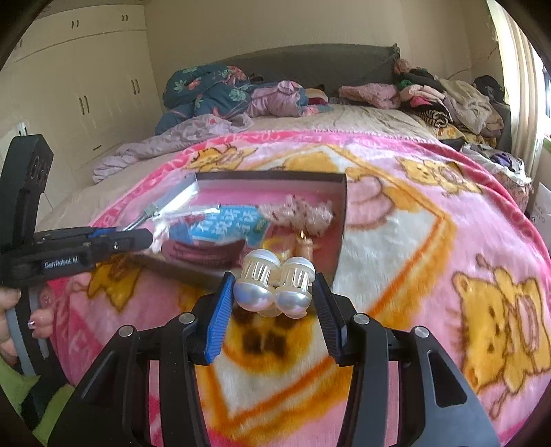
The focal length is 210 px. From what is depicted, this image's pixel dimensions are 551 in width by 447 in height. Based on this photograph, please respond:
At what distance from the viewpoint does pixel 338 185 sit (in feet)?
1.08

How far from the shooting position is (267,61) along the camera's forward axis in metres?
1.60

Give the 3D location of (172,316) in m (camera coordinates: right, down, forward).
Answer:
(-0.108, 0.097, 0.193)

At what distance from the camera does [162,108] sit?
236.3cm

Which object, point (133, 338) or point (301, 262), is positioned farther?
point (301, 262)

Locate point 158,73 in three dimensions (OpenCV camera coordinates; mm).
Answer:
(-1565, -2081, 1986)

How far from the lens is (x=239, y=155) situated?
55.9 centimetres

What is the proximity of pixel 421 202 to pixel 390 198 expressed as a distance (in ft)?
0.20

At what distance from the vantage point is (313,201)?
0.33m

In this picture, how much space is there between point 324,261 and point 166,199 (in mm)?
295

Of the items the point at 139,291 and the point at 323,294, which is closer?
the point at 323,294

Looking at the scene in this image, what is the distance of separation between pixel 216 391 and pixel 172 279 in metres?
0.14

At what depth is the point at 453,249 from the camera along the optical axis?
201 millimetres

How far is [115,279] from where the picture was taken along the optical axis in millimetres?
241

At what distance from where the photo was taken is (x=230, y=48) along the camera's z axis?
1693 millimetres

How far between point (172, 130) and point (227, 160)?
71.5cm

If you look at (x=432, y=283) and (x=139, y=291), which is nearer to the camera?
(x=432, y=283)

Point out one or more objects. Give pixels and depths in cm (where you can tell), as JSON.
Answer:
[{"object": "pink cartoon blanket", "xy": [430, 275], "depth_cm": 18.0}, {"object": "grey shallow box", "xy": [339, 227]}]
